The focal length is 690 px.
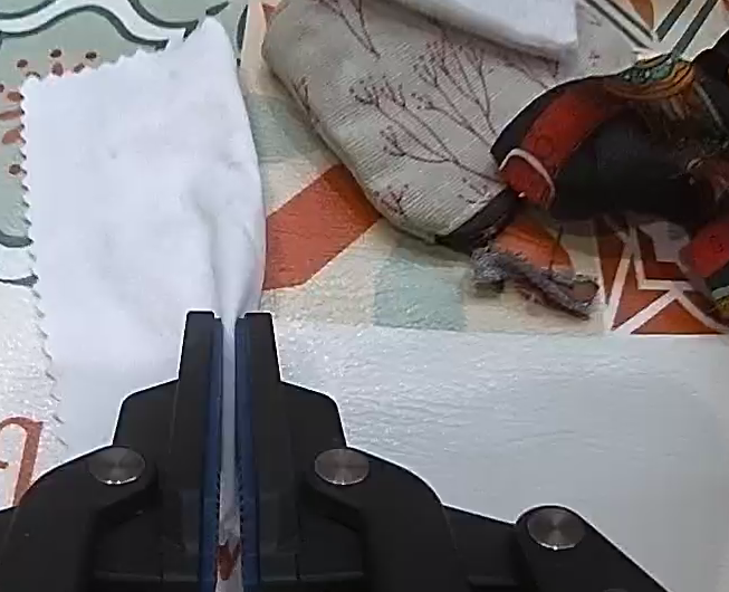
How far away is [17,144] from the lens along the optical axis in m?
0.15

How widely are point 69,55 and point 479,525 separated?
156 mm

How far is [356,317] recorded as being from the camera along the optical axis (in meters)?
0.15

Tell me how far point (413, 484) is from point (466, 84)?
11.5 centimetres

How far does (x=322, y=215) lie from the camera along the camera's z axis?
0.515 ft

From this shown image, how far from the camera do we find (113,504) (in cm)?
7.0

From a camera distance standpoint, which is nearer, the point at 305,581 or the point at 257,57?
the point at 305,581

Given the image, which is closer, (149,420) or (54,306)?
(149,420)

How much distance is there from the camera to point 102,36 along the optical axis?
169mm

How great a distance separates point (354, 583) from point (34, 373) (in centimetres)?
9.0

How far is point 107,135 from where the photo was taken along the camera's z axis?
6.05 inches

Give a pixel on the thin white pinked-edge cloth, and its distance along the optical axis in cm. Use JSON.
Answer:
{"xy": [134, 181], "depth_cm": 14.9}

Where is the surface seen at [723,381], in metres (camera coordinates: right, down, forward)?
(0.092, 0.025, 0.157)

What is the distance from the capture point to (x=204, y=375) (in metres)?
0.10

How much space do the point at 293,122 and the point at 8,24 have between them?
8.9cm

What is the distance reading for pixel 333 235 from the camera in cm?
15.5

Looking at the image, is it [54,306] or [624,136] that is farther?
[624,136]

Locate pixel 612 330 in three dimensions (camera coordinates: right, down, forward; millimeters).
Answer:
(60, 10, 158)
